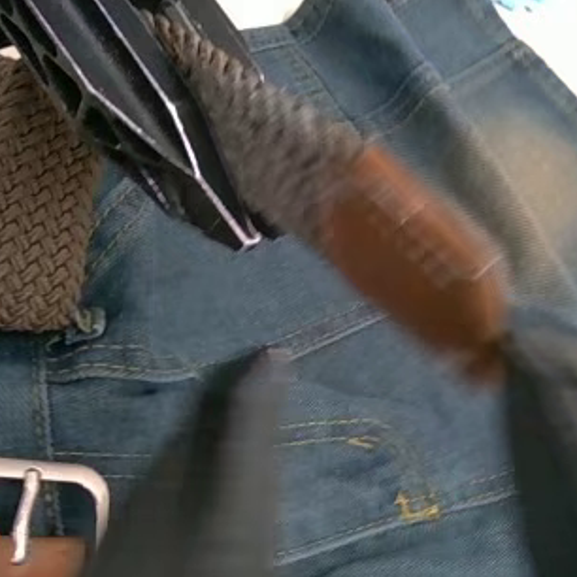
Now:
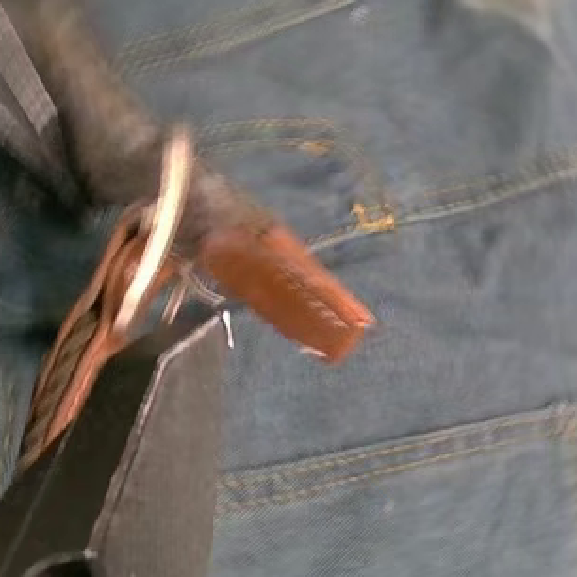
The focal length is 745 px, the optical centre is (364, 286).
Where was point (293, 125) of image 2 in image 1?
[341, 424]
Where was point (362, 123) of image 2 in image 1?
[408, 417]
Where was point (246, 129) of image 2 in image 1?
[301, 430]
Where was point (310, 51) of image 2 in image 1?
[362, 357]
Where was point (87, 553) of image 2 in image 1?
on the gripper
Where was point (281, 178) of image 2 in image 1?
[330, 472]
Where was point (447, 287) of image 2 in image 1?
[490, 570]
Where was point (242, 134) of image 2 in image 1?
[297, 436]
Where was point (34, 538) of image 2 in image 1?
on the gripper
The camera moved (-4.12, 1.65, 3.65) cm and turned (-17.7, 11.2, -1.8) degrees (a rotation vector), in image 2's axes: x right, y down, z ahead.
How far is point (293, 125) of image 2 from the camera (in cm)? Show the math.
In image 1: (341, 424)
Lens distortion: small
With the camera's turn undone = (341, 424) rotated by (17.7, -11.2, 1.8) degrees = (191, 188)
Shift in x = 191 − 293 = -102 px
Pixels from centre = 191 − 364 = -173 px
Depth = (focal length × move right − pixels from centre × move ahead) / shift = (745 × (-4.12) − (-173) × 3.65) / (-102) = (-3069.4 − (-631.45)) / (-102) = -2437.95 / (-102) = 23.9 cm
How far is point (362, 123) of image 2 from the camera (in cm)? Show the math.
In image 1: (408, 417)
Lens distortion: small
With the camera's turn undone = (408, 417) rotated by (17.7, -11.2, 1.8) degrees = (260, 183)
Shift in x = 260 − 362 = -102 px
Pixels from centre = 260 − 364 = -104 px
Depth = (focal length × move right − pixels from centre × move ahead) / shift = (745 × (-4.12) − (-104) × 3.65) / (-102) = (-3069.4 − (-379.6)) / (-102) = -2689.8 / (-102) = 26.4 cm
